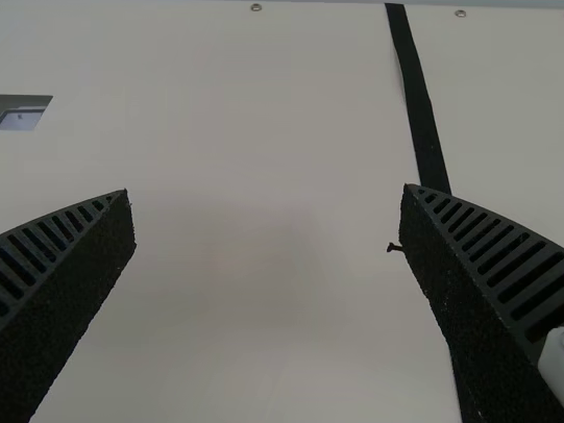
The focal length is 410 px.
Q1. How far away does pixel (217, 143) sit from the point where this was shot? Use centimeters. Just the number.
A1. 37.3

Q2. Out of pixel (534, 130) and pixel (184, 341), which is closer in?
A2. pixel (184, 341)

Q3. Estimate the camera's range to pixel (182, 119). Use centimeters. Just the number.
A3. 39.2

